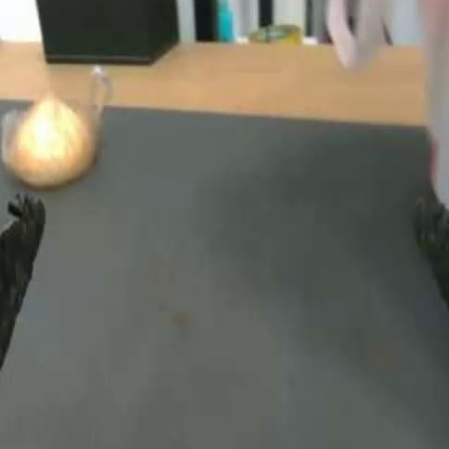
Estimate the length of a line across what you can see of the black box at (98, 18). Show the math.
Actual size ≈ 22.6 cm
Endpoints: (40, 22), (176, 14)
Size in the image = √((176 − 40)² + (22 − 14)²) = 136 px
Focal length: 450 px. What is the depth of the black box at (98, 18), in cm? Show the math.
Distance = focal length × actual size / size in the image = 450 × 22.6 / 136 = 74.8 cm
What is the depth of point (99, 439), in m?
0.244
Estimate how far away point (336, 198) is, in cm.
38.7
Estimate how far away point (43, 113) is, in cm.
42.3
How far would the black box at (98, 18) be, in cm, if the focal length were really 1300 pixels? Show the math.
Distance = focal length × actual size / size in the image = 1300 × 22.6 / 136 = 216.0 cm
